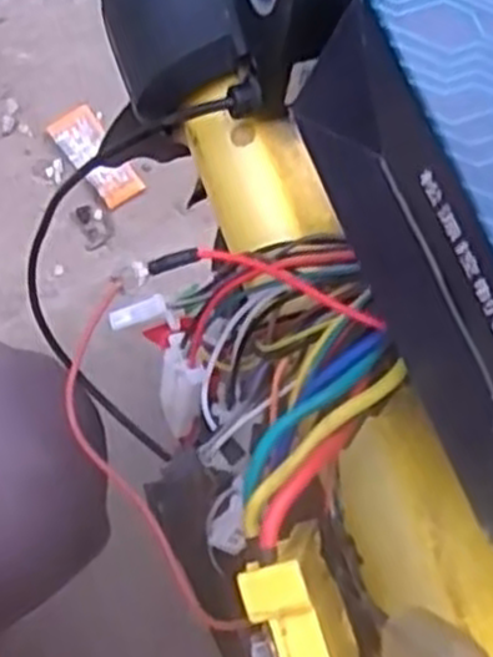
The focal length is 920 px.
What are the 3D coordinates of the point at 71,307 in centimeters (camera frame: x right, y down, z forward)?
(-16.3, -2.0, 84.6)

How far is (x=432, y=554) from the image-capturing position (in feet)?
0.872

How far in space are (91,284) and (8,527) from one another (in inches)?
19.85

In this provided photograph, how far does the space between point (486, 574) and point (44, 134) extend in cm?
73.0

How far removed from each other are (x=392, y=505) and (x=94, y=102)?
723mm

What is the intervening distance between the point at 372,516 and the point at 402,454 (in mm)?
19

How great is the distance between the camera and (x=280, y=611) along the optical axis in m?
0.202

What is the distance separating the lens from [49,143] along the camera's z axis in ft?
2.922

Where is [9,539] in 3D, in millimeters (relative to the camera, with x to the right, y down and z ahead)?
(-95, 83, 370)

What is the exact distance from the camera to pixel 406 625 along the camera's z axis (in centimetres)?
24.0

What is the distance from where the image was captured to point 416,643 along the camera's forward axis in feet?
0.774

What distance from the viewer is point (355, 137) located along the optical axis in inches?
8.05

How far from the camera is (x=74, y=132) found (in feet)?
2.927

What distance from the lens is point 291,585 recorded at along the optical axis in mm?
202

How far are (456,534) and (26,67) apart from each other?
780 millimetres

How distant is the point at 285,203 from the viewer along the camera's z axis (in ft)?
0.931

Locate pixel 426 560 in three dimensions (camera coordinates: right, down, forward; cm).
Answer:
(4.6, 6.0, 26.6)
